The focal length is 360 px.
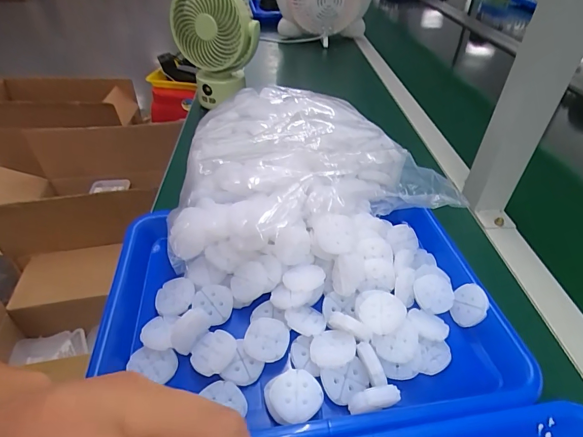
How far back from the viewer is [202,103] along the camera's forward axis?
2.189 ft

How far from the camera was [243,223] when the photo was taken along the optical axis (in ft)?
1.103

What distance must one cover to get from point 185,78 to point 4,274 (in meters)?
0.835

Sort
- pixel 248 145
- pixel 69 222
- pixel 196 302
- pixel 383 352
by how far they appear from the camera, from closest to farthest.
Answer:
pixel 383 352, pixel 196 302, pixel 248 145, pixel 69 222

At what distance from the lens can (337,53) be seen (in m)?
1.035

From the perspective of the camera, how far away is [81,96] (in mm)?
1180

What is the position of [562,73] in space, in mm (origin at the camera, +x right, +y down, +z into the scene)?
(271, -145, 362)

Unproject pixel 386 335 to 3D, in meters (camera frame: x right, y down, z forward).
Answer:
(0.076, 0.094, 0.290)

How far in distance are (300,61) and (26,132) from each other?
2.742 feet

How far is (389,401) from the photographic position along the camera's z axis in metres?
0.252

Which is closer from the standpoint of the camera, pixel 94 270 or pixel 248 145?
pixel 248 145

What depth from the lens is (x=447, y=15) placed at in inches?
73.54

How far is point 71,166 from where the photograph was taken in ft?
3.676

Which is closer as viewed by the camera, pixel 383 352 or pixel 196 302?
pixel 383 352

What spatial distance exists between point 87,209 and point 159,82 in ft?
1.761

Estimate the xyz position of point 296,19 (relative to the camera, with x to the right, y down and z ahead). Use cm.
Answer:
(1.5, -55.0, 101.3)

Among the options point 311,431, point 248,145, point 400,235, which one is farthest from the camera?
point 248,145

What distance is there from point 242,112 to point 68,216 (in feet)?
1.981

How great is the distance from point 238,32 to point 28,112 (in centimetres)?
88.3

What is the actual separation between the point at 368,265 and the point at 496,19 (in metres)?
2.309

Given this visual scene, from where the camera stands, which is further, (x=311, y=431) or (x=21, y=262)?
(x=21, y=262)

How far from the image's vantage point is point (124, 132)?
1.067 meters

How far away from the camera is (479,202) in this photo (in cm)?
45.5
